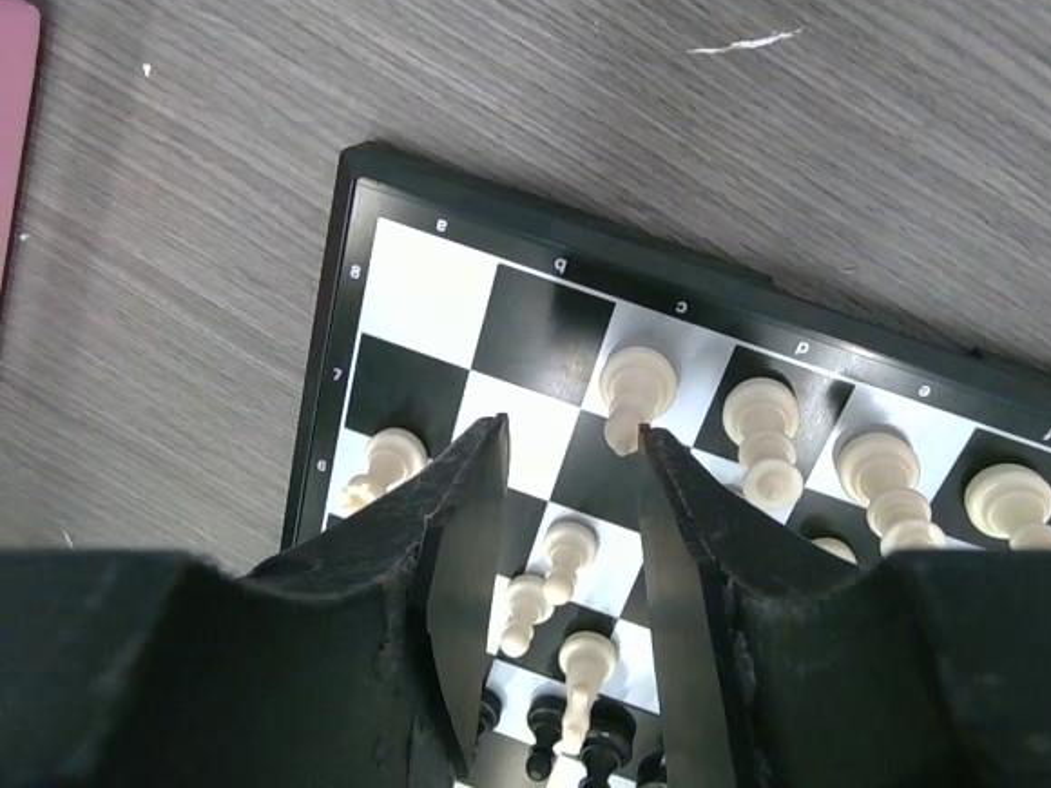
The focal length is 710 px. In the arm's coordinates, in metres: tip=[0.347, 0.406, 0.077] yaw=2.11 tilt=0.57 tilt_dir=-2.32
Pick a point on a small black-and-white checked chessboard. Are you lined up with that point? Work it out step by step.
Small black-and-white checked chessboard: at (477, 299)
Where the gripper would land: (595, 378)
Offset right in the picture ~ -0.032 m
Offset up in the picture ~ 0.019 m
Picture right, in the arm's axes = (cos(yaw), sin(yaw)) = (cos(2.11), sin(2.11)) = (-0.513, 0.858)
Picture up, in the arm's axes = (-sin(yaw), cos(yaw)) = (-0.858, -0.513)
Move = offset right * picture right + offset up * picture up = -0.032 * (-0.513, 0.858) + 0.019 * (-0.858, -0.513) = (0.000, -0.037) m
Goal = tip + move = (0.347, 0.406) + (0.000, -0.037) = (0.347, 0.369) m
Distance to move = sqrt(0.000**2 + (-0.037)**2) = 0.037 m
Lined up (within 0.02 m)? 0.037 >= 0.02, so no
